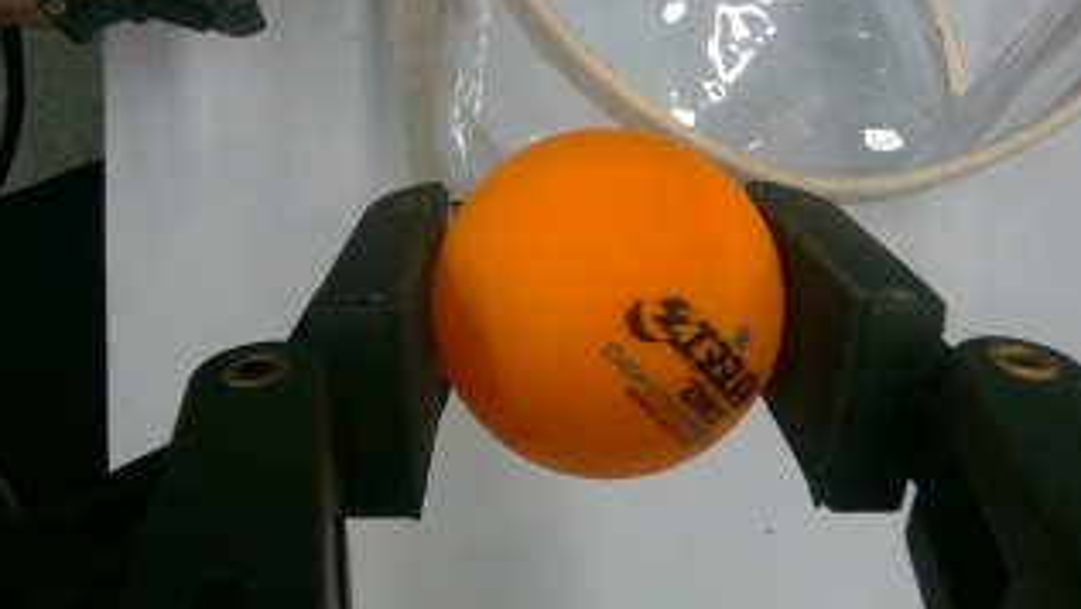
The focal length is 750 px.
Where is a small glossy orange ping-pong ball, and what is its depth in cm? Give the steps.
Position in the image: (610, 289)
Opposite edges: (452, 225), (764, 381)
Apparent size = √((764 − 452)² + (381 − 225)²) = 349 px
True size ≈ 4.2 cm
Distance = focal length × true size ÷ apparent size = 750 × 4.2 ÷ 349 = 9.0 cm
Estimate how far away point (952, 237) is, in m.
0.315
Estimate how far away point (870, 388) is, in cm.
7.8
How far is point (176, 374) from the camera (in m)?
0.340
